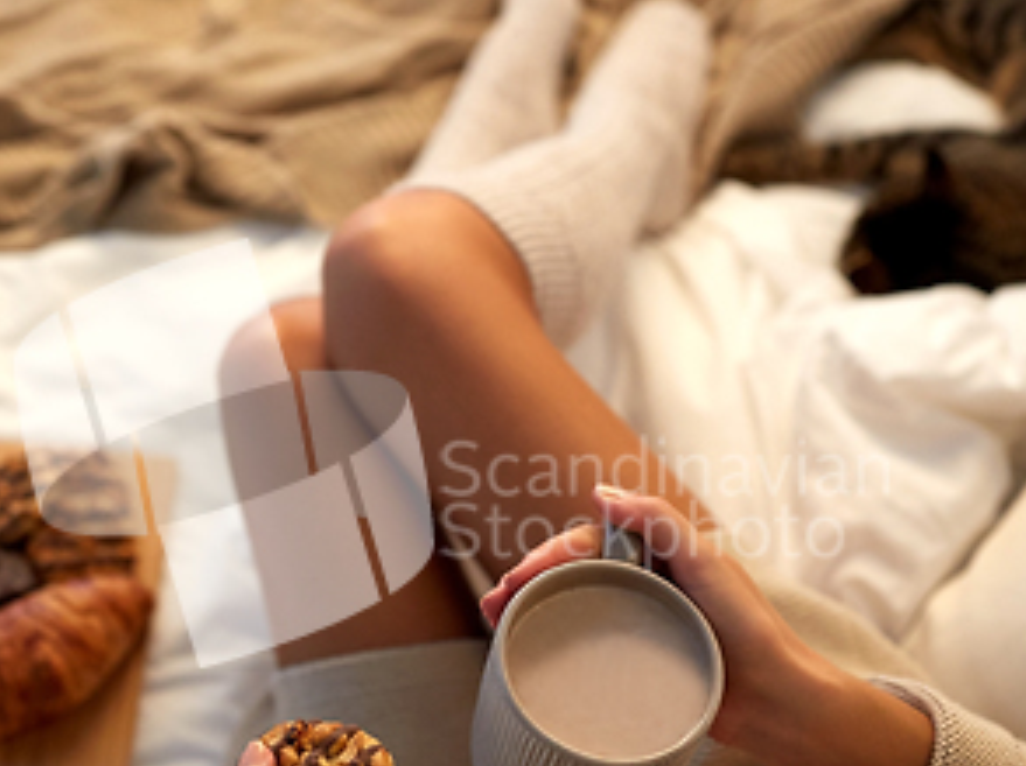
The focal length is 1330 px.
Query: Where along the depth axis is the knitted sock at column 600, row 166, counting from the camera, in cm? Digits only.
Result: 95.1
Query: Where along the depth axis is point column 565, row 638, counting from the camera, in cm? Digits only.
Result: 54.1
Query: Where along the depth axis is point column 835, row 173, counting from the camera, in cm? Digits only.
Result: 117.3
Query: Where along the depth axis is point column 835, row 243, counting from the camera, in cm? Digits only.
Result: 111.8
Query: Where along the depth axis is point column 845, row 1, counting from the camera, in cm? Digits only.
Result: 126.3
